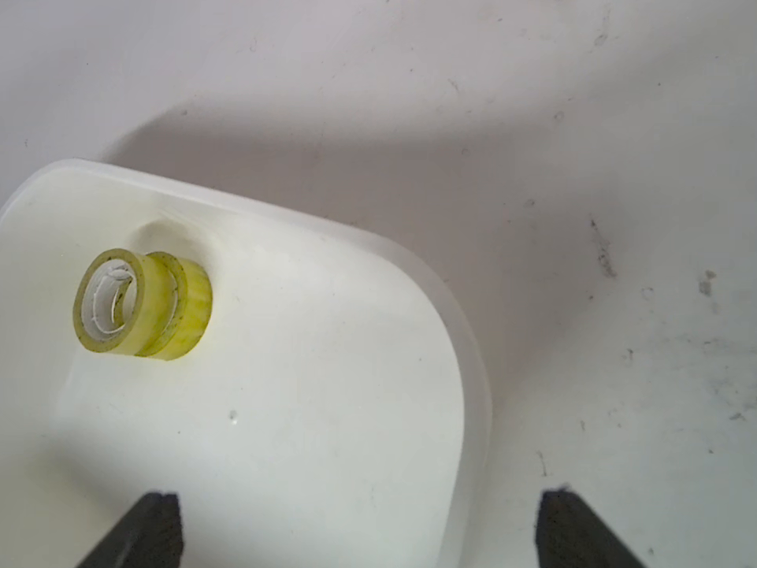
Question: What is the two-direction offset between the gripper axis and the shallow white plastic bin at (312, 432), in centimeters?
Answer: It's 1.9 centimeters to the left and 8.9 centimeters down in the gripper's frame.

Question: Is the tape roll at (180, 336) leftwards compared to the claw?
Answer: yes

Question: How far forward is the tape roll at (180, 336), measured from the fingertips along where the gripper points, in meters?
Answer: Roughly 0.139 meters.

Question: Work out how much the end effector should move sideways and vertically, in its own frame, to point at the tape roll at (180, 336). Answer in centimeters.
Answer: Aligning the claw with the tape roll at (180, 336) in the gripper frame takes 8.4 centimeters to the left and 7.4 centimeters down.

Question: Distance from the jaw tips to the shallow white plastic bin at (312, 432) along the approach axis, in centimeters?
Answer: 10.0 centimeters in the pointing direction.

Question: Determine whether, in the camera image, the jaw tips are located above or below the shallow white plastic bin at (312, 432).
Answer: The jaw tips appear below the shallow white plastic bin at (312, 432) in the camera image.

